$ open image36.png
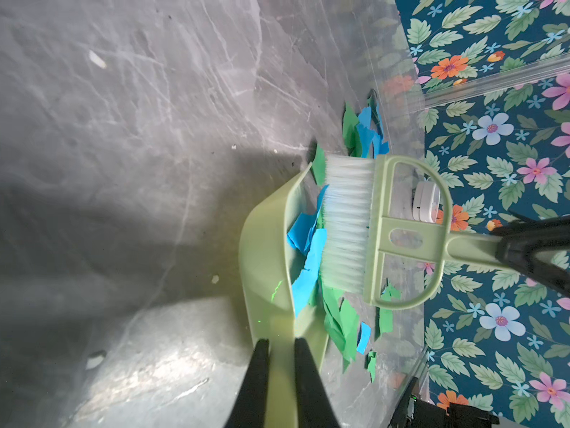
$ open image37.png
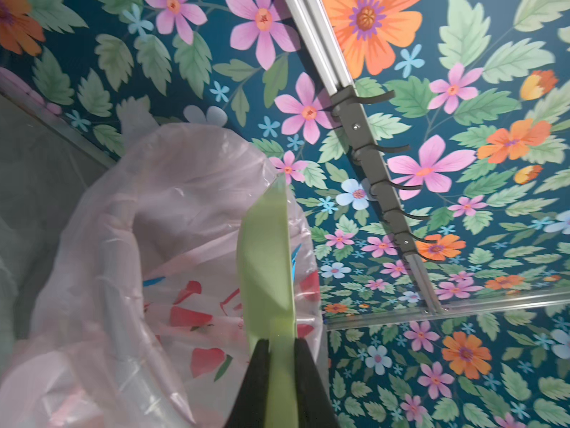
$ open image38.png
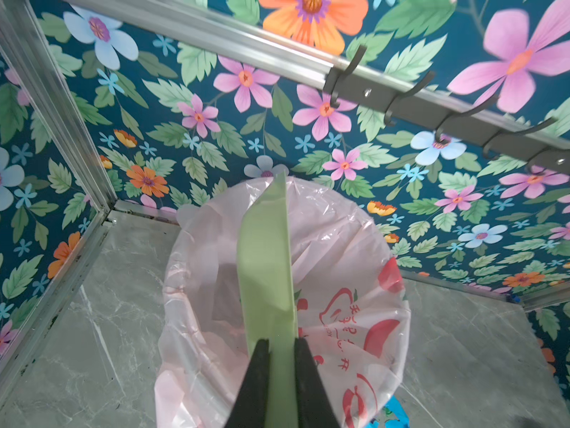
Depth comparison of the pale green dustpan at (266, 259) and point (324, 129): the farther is point (324, 129).
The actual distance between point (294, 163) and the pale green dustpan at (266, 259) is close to 0.355m.
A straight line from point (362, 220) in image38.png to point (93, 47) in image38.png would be 0.424m long.
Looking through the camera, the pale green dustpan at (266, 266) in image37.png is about 0.106m away.
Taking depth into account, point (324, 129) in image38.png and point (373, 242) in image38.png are 0.184m apart.
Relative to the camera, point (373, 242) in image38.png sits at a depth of 0.315m.
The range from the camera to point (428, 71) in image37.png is 0.307m.
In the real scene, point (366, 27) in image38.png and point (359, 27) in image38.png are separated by 0.008m, point to point.
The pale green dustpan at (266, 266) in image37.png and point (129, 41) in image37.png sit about 0.359m from each other.
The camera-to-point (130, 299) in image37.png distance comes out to 0.129m.
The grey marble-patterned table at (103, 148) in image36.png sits 0.094m from the camera.
